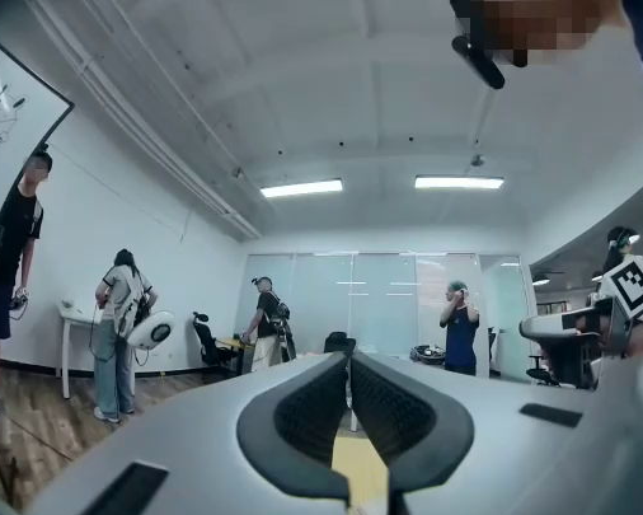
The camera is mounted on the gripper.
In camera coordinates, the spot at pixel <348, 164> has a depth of 9.9 feet.
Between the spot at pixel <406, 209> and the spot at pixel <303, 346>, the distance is 10.6 feet.
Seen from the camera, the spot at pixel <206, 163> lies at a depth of 10.3 feet.
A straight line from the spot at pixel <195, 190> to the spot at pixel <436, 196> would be 14.3 feet long.
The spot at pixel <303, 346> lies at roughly 10.2 feet from the camera.
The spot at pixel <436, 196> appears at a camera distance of 11.1 feet.
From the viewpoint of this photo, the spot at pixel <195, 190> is 8.8 feet away.
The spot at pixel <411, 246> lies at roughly 10.6 feet from the camera.
